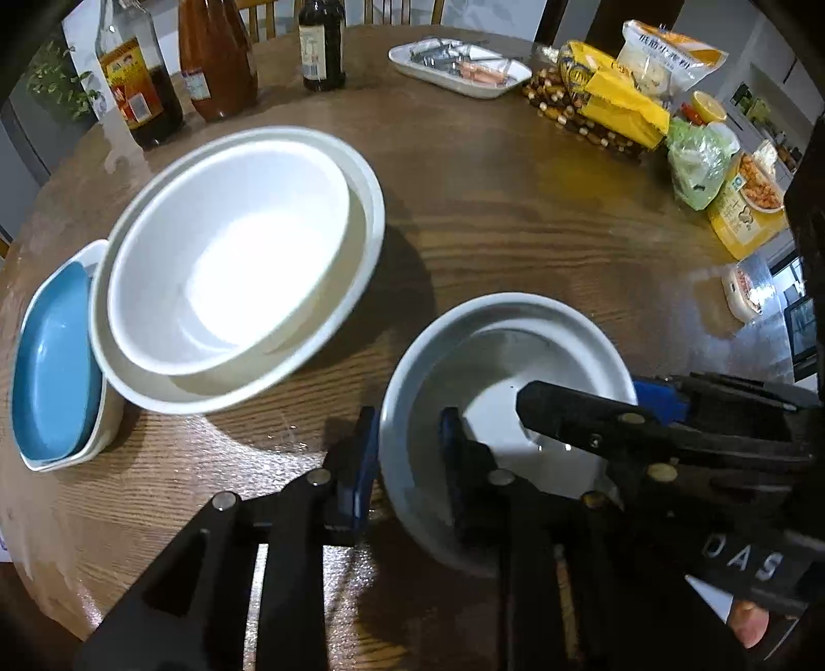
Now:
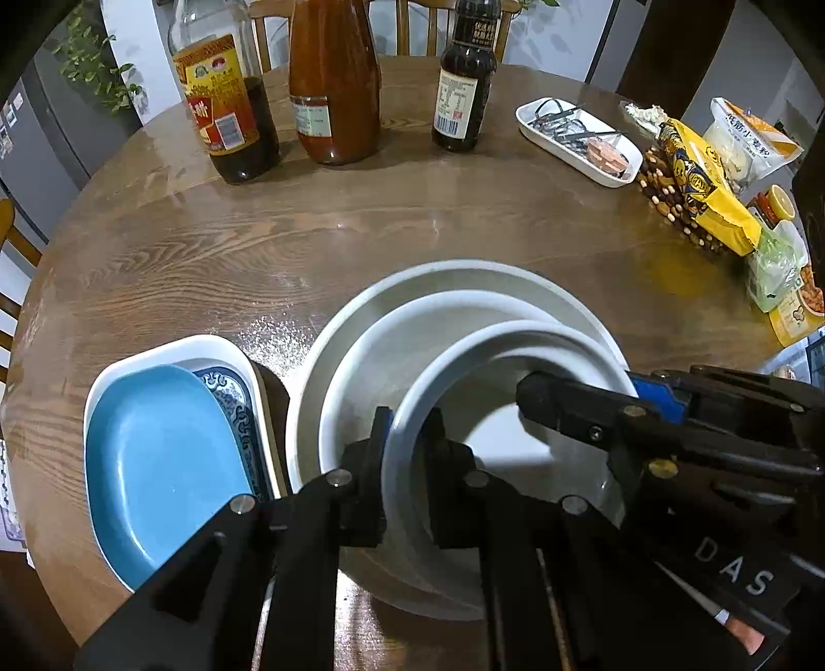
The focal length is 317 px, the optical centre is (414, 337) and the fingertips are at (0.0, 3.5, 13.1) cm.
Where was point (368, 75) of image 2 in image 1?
[239, 45]
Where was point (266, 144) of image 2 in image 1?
[170, 114]
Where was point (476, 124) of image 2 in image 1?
[336, 63]
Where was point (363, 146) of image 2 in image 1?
[240, 100]
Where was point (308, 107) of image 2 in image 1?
[191, 77]
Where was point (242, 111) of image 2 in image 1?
[147, 91]
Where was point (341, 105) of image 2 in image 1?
[214, 70]
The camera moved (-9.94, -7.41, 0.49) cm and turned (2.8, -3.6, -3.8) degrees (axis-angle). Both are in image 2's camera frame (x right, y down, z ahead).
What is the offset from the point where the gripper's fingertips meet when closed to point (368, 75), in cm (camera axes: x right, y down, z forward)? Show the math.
In image 1: (239, 45)
Lens distortion: too large to triangulate
Depth ~ 17.2 cm
Right of the camera ~ -3.3 cm
Down from the camera ~ -19.3 cm
From the fingertips = (right, down, depth) - fingertips = (-3.3, -19.3, 17.2) - (0.0, 3.5, 13.1) = (-3.3, -22.8, 4.1) cm
Between the fingers? no
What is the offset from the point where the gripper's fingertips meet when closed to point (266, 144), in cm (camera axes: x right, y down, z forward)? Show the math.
In image 1: (170, 114)
Lens distortion: too large to triangulate
Depth ~ 21.3 cm
Right of the camera ~ -12.7 cm
Down from the camera ~ -16.5 cm
From the fingertips = (right, down, depth) - fingertips = (-12.7, -16.5, 21.3) - (0.0, 3.5, 13.1) = (-12.7, -20.0, 8.2) cm
Between the fingers? no
